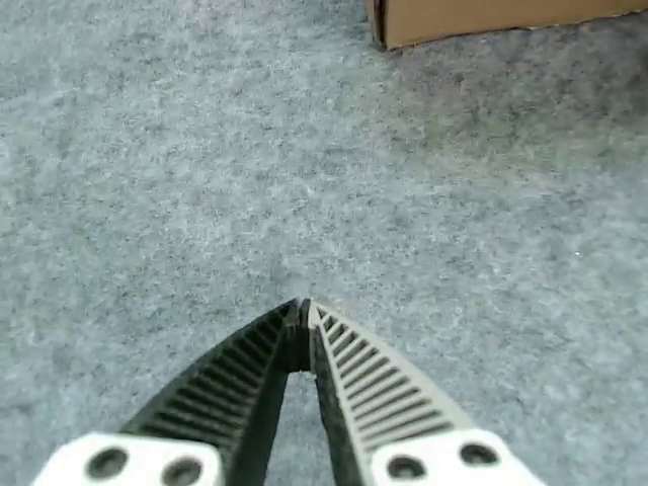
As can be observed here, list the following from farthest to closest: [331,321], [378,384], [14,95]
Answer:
[14,95] → [331,321] → [378,384]

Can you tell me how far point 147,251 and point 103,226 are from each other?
1.8cm

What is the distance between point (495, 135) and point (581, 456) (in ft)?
0.313

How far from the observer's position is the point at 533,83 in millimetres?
146

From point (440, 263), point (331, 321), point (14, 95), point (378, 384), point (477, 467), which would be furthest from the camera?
point (14, 95)

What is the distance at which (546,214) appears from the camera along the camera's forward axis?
5.42 inches

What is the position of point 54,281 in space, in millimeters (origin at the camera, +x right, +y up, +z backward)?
(-90, -13, -153)

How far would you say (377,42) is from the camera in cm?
15.5

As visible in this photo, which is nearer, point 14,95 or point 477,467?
point 477,467

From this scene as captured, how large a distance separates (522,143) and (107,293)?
0.141m

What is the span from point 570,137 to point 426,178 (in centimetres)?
4.5

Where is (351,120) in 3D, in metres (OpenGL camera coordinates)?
(0.009, 0.040, -0.151)

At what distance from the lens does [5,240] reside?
158 millimetres

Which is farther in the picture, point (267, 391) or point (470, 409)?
point (470, 409)

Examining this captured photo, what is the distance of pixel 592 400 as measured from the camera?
126mm

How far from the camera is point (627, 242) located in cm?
13.3

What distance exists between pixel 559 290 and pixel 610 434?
0.041 m

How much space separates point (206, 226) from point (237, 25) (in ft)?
0.242

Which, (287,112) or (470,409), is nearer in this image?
(470,409)

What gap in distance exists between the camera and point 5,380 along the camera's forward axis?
14.8 centimetres

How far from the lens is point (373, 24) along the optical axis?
148mm

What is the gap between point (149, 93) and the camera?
163 mm

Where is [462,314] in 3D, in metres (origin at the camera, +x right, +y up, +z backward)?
(0.041, -0.021, -0.135)
